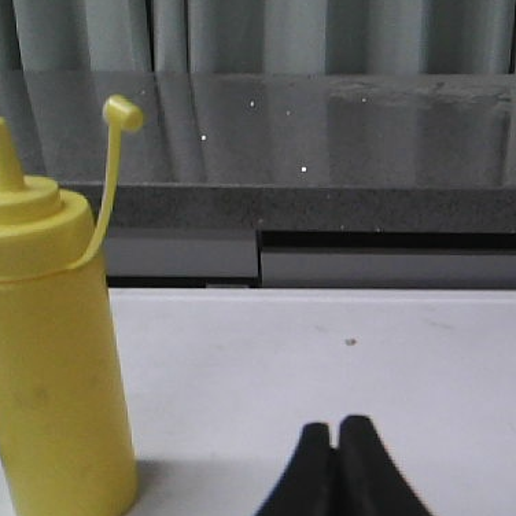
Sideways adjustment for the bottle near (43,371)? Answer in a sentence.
Lining my fingers up with the bottle near (43,371) takes a sideways move of 132 millimeters to the left.

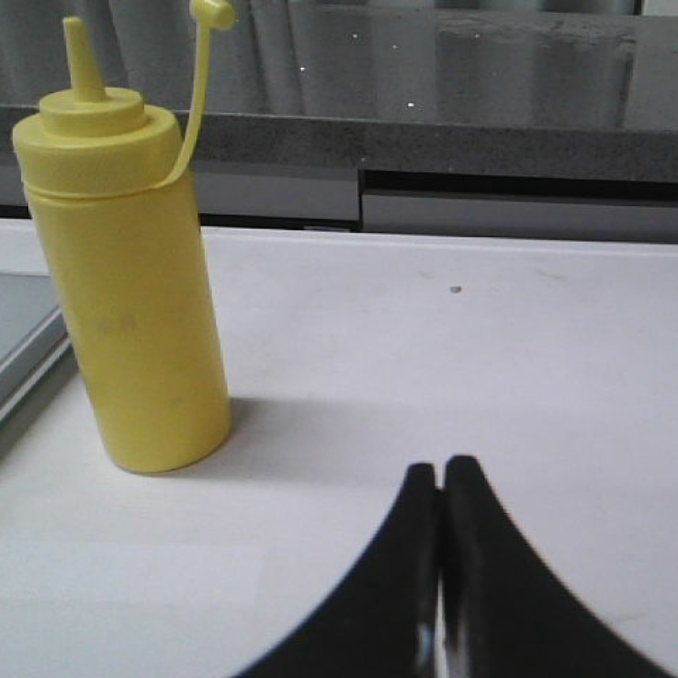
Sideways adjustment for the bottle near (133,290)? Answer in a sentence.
Lining my fingers up with the bottle near (133,290) takes a sideways move of 130 millimeters to the left.

